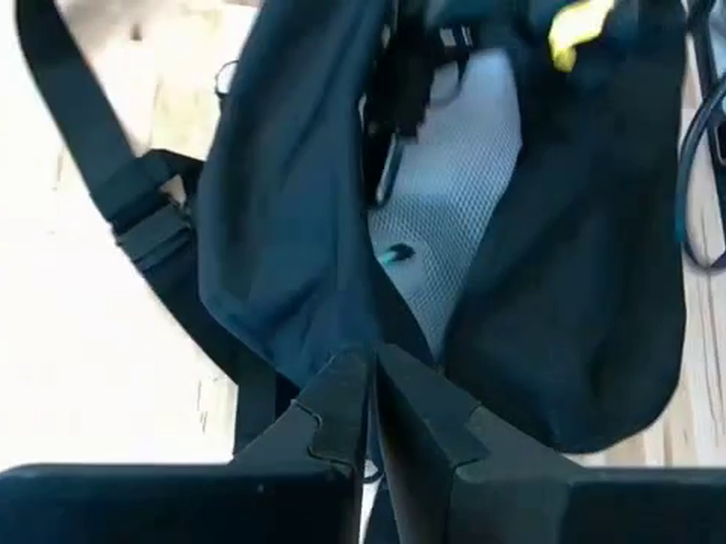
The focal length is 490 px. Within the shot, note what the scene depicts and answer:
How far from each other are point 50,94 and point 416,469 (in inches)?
16.61

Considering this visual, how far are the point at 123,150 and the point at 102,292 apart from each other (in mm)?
111

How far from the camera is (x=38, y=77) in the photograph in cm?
36.7

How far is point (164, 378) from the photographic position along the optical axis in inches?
13.24

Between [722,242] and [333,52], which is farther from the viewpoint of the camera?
[722,242]

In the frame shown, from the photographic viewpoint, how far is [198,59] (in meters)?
0.399

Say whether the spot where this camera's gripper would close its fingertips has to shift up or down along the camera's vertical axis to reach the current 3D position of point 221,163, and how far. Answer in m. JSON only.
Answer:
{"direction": "up", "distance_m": 0.088}

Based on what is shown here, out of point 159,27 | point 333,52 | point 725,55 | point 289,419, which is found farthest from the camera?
point 725,55

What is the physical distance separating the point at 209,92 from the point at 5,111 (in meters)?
0.157

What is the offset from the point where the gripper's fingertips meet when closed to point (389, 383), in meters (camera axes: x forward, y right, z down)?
(-0.024, 0.002, 0.000)

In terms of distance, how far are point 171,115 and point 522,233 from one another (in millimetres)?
284

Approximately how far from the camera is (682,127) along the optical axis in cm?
46.7

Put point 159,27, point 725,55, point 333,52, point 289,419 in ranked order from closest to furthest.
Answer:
point 289,419 → point 333,52 → point 159,27 → point 725,55

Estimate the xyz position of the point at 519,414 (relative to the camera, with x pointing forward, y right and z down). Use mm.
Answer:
(335, 104, 96)

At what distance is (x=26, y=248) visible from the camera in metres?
0.339

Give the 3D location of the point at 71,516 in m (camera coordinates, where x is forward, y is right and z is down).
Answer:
(0.032, -0.020, 0.017)

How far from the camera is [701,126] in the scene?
452mm

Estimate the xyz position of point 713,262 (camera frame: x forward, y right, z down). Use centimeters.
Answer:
(44.0, 30.0, -0.8)

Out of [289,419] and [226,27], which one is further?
[226,27]

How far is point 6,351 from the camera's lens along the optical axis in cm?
32.1

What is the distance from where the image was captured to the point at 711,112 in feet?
1.509

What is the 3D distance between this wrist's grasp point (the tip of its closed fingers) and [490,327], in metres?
0.244

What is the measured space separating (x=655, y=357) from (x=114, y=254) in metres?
0.406

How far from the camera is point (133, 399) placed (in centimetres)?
32.9

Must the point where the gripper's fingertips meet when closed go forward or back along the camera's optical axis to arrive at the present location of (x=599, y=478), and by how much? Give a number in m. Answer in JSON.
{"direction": "back", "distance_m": 0.074}

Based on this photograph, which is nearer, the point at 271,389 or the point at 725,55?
the point at 271,389
